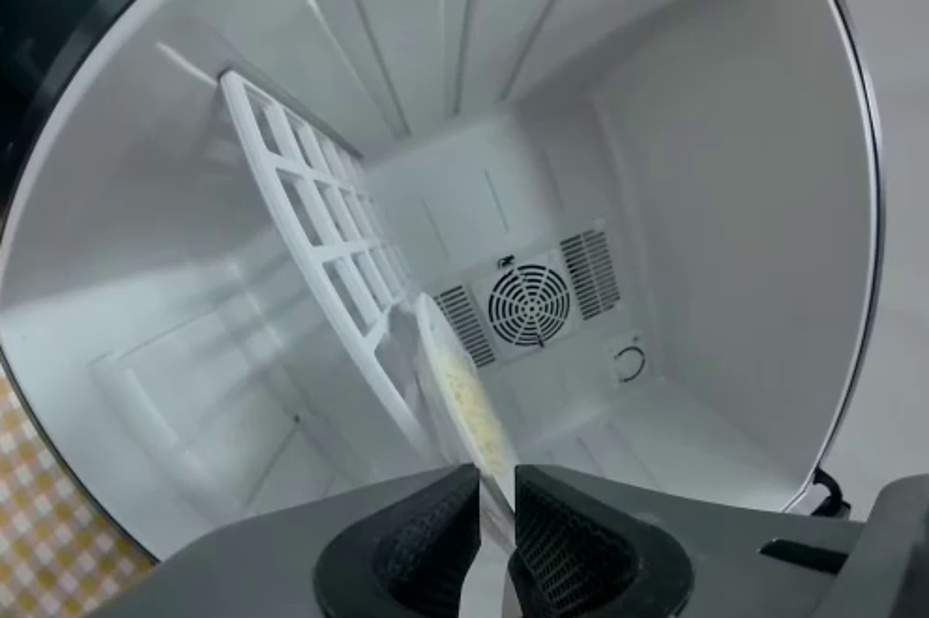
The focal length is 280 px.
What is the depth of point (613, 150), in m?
0.226
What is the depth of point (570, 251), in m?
0.260
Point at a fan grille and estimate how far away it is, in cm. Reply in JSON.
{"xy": [527, 300], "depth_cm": 26.1}
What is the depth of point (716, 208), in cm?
15.7
